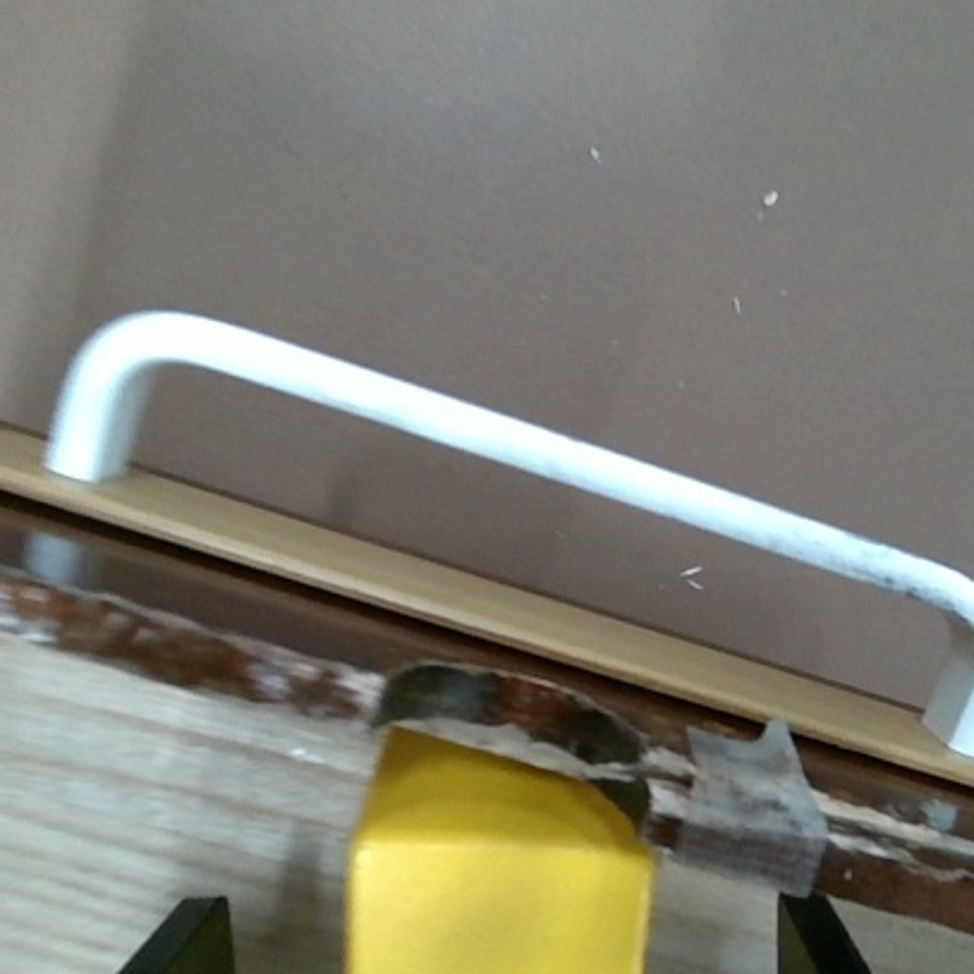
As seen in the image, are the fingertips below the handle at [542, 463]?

yes

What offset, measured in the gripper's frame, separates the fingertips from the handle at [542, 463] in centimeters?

right by 0.7 centimetres, up by 7.9 centimetres, back by 0.8 centimetres

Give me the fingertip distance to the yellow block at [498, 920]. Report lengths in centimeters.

3.7 centimetres

